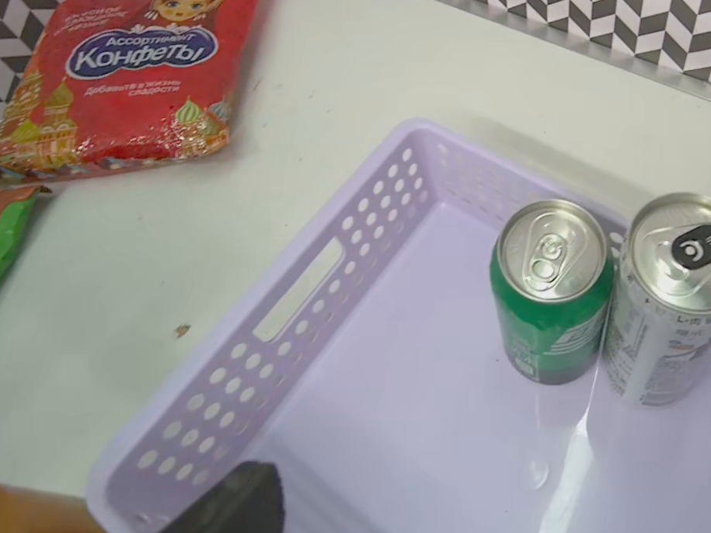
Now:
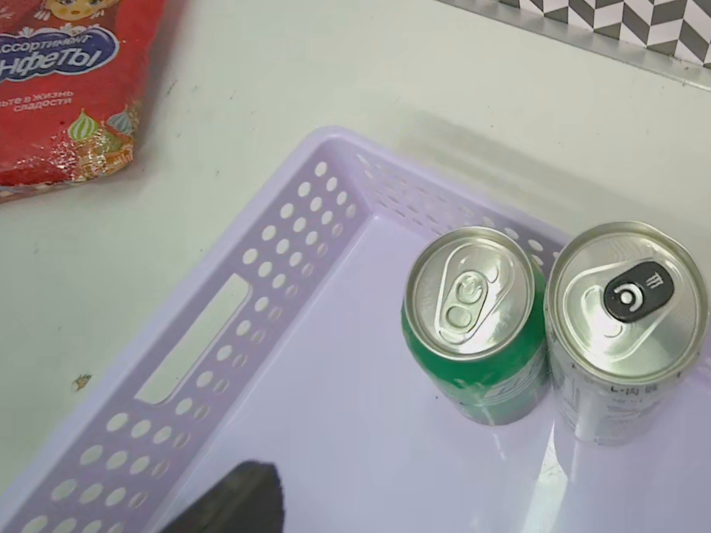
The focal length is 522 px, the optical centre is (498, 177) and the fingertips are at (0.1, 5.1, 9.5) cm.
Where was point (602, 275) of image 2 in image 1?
[669, 233]
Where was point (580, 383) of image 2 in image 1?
[650, 317]
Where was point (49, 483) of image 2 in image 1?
[186, 394]
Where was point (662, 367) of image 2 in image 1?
out of view
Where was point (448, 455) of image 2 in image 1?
[503, 408]
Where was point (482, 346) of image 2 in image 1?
[561, 293]
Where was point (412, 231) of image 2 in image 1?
[474, 218]
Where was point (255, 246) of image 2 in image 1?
[352, 215]
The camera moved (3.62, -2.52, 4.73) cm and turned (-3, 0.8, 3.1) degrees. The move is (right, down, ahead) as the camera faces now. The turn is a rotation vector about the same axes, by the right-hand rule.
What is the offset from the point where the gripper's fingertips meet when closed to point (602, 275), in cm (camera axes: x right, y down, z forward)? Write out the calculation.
In image 1: (669, 233)
Lens distortion: small
With the camera's turn undone = (669, 233) rotated by (3, -0.8, -3.1) degrees = (662, 196)
Disparity in y = 196 - 275 = -79 px
Pixels from centre = 196 - 177 = 19 px
Depth = (focal length * move down - pixels from centre * move ahead) / disparity = (522 * (-2.52) - 19 * 4.73) / (-79) = (-1315.44 - 89.87) / (-79) = -1405.31 / (-79) = 17.8 cm
Right of the camera: about 3.5 cm
Down from the camera: about 3.1 cm
From the fingertips = (right, down, depth) - fingertips = (3.5, 3.1, 17.8) - (0.1, 5.1, 9.5) = (3.4, -2.0, 8.3) cm
Between the fingers? no
